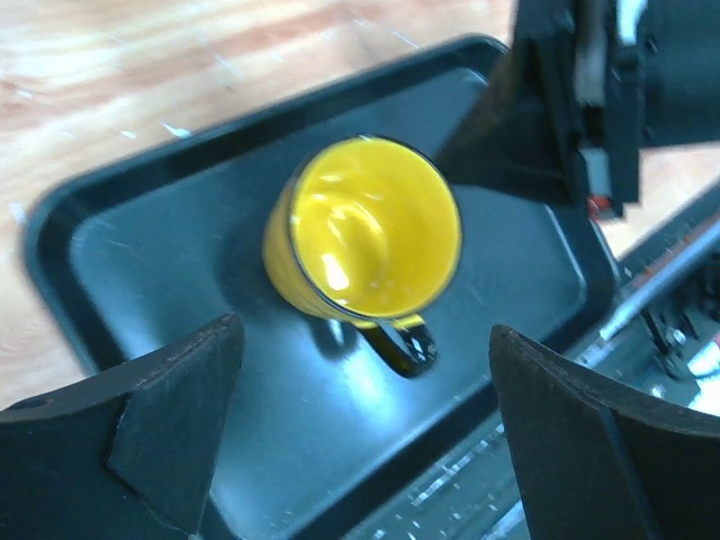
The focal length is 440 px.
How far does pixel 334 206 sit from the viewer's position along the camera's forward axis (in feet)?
0.859

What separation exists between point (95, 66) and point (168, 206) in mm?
86

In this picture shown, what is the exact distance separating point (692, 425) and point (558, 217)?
0.314 m

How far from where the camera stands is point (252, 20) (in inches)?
10.91

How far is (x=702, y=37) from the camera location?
12.5 cm

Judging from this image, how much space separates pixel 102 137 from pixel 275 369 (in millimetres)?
161

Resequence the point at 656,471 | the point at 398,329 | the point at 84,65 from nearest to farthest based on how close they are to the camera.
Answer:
the point at 656,471 < the point at 398,329 < the point at 84,65

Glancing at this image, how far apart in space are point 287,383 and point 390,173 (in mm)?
136

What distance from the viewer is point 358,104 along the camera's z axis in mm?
294

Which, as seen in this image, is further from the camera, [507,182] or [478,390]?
[478,390]

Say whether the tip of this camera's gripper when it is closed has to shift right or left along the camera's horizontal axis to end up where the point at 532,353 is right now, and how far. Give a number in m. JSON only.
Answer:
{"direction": "right", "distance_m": 0.042}

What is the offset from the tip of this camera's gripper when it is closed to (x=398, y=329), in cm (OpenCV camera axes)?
(1.6, 0.8, 6.1)

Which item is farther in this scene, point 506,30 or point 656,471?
point 506,30

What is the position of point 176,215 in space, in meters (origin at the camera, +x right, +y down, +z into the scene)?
(-0.108, -0.033, 0.248)

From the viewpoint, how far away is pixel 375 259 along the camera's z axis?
27.1 centimetres

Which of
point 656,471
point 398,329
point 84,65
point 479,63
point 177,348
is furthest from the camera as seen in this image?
point 479,63

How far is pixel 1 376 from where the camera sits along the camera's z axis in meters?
0.211

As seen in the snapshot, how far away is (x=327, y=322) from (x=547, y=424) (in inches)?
7.40

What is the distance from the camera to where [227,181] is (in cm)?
26.0

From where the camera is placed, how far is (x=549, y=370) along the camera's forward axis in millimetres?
99

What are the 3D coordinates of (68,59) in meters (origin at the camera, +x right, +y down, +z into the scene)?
(-0.162, -0.117, 0.236)

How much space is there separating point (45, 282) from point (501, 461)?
29.8cm

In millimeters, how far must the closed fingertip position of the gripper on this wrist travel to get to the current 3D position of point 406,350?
68

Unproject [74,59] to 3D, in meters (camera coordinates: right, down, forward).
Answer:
(-0.160, -0.117, 0.237)

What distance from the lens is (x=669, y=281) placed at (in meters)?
0.396

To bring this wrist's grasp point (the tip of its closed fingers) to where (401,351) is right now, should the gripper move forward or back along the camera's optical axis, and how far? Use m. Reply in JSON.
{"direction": "forward", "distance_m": 0.064}

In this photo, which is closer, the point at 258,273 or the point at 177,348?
the point at 177,348
